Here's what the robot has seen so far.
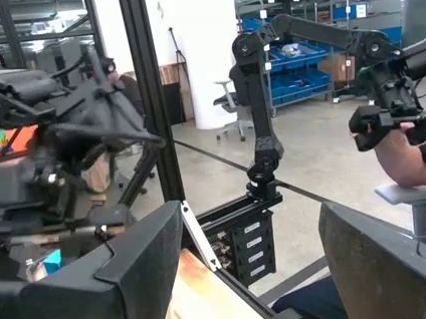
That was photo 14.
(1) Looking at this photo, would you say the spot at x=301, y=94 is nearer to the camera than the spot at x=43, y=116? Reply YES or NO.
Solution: NO.
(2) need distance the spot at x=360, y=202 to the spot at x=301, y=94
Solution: 2.92 meters.
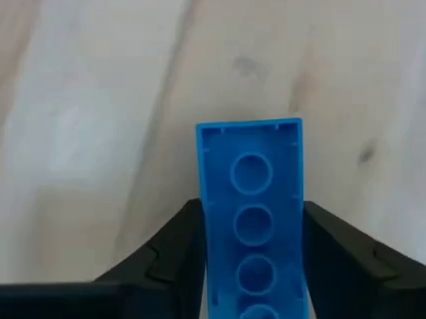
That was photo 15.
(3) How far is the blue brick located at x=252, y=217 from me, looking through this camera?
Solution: 0.10 meters.
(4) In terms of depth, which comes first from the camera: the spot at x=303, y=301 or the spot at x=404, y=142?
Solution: The spot at x=303, y=301.
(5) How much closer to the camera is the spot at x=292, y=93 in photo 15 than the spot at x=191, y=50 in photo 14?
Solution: 4.11 meters.
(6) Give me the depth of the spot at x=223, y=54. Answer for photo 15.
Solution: 0.11 meters.
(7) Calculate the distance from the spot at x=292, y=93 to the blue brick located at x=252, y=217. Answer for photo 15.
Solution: 0.05 meters.
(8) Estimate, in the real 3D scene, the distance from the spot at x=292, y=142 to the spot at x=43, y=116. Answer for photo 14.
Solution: 3.73 meters.
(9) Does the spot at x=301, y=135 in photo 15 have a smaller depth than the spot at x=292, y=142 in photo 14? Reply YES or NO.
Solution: YES.
